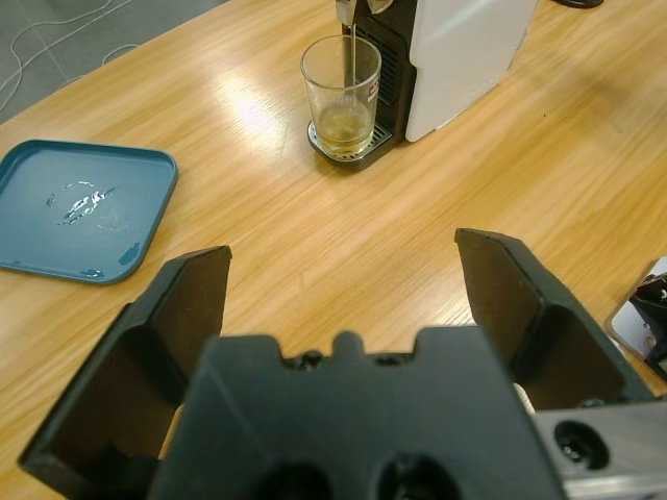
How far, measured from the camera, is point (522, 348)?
8.2 centimetres

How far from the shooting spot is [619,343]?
27.7 cm

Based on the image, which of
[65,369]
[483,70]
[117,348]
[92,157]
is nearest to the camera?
[117,348]

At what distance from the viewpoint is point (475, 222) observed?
0.333 m

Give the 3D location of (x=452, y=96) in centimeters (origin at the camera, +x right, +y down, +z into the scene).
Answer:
(12.7, -19.6, 34.9)

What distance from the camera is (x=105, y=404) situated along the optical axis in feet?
0.211

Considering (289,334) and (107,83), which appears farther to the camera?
(107,83)

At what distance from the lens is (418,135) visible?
0.363m

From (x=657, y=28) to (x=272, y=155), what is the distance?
64.4 centimetres

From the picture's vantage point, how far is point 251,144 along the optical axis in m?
0.384

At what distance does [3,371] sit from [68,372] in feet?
0.233

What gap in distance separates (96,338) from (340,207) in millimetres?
277

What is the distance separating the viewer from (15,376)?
286mm

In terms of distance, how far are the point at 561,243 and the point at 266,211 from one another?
31.6 cm

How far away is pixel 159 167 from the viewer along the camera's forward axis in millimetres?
371

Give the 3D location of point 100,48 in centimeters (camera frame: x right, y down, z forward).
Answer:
(-128.3, -118.6, 160.9)

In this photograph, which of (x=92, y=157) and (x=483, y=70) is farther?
(x=92, y=157)

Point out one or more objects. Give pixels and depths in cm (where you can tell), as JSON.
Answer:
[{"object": "coffee", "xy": [343, 130], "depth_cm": 31.3}, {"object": "upright glass", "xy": [341, 97]}]
